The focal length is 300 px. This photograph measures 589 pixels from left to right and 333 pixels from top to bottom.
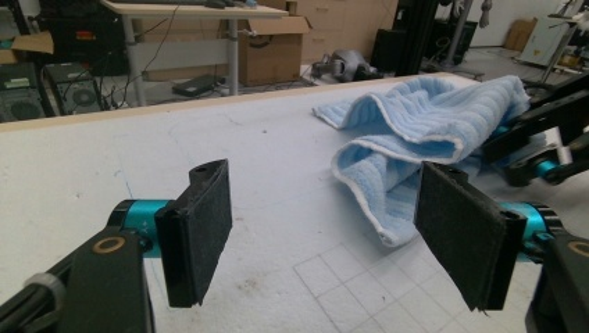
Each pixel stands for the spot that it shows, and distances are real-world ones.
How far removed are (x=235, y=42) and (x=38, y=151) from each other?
1.731m

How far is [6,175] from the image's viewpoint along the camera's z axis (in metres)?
0.234

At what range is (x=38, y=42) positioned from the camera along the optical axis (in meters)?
2.056

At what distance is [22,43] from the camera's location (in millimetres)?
2033

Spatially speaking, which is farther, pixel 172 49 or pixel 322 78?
pixel 322 78

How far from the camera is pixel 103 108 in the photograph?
1.409 meters

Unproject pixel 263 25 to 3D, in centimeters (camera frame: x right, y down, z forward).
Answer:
(-23.4, -105.0, 223.7)

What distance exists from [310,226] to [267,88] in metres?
2.284

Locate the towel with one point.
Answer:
[429,118]

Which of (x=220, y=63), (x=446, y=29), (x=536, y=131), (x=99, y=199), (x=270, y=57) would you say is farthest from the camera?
(x=446, y=29)

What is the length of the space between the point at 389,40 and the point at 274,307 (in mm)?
3104

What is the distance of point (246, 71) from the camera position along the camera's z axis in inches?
93.12

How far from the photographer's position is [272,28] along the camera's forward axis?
2.279 metres

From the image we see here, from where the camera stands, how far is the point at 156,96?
2016mm

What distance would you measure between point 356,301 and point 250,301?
0.058 meters

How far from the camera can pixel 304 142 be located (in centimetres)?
32.5

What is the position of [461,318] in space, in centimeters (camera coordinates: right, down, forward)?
(9.1, 8.3, 16.3)

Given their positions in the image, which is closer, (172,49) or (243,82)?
(172,49)
